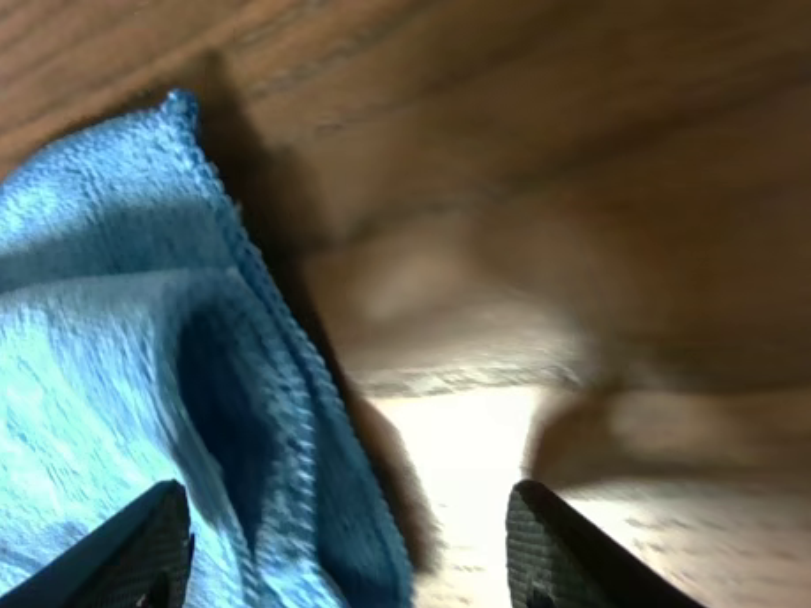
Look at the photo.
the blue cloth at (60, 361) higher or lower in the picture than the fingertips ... Higher
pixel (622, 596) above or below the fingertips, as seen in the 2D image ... Below
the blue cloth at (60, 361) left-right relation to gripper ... Left
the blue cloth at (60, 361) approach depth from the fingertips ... 0.9 inches
